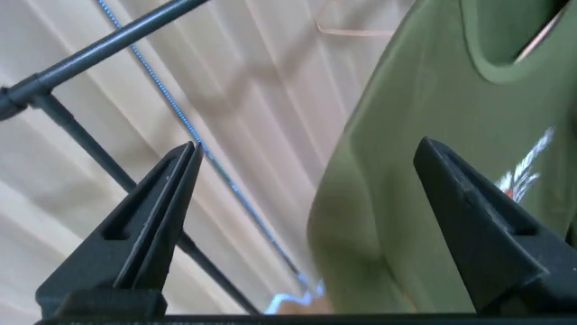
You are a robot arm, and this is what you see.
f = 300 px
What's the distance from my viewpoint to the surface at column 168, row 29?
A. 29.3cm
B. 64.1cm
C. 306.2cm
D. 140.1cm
B. 64.1cm
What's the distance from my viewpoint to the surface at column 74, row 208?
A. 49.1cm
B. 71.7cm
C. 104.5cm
B. 71.7cm
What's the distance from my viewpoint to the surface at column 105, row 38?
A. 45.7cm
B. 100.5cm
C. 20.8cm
A. 45.7cm
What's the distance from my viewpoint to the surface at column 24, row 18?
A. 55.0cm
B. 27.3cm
A. 55.0cm
